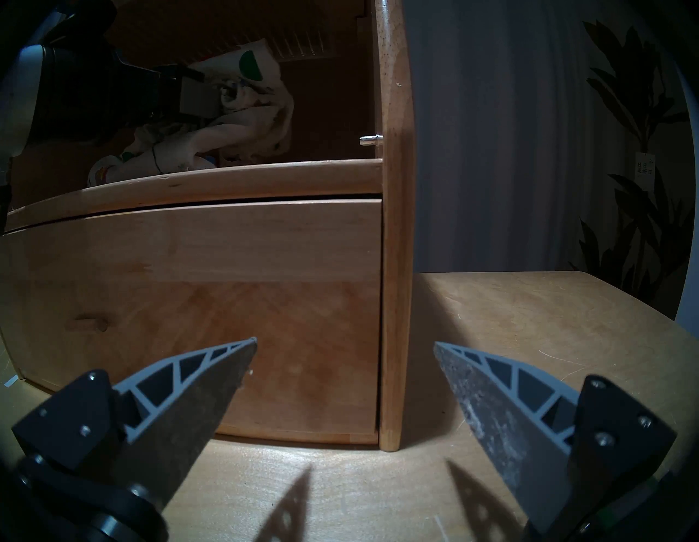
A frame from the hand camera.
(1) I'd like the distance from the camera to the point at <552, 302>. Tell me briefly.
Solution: Measured from the camera, the point at <552, 302> is 0.359 m away.
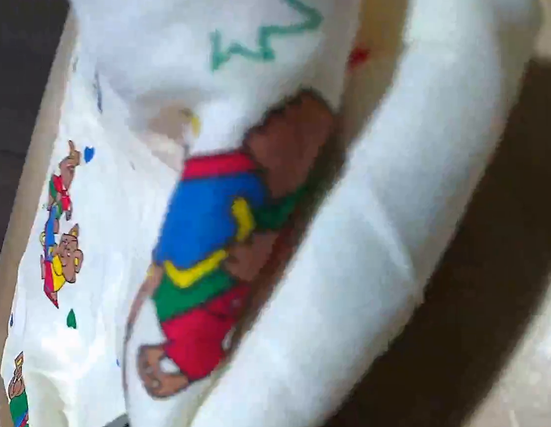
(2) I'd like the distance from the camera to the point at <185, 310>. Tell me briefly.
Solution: Measured from the camera, the point at <185, 310> is 0.071 m away.
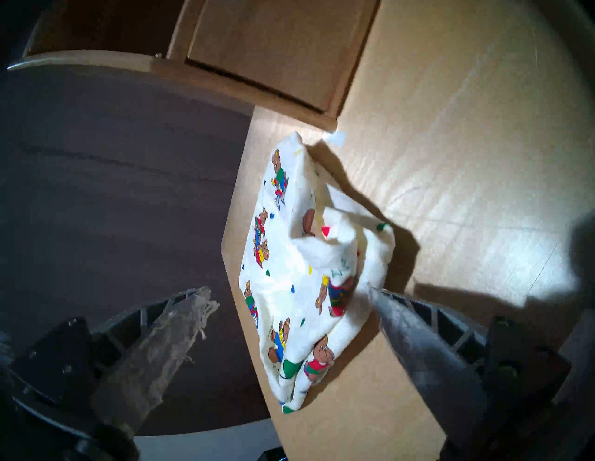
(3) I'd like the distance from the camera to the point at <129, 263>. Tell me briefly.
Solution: Measured from the camera, the point at <129, 263> is 1.056 m away.
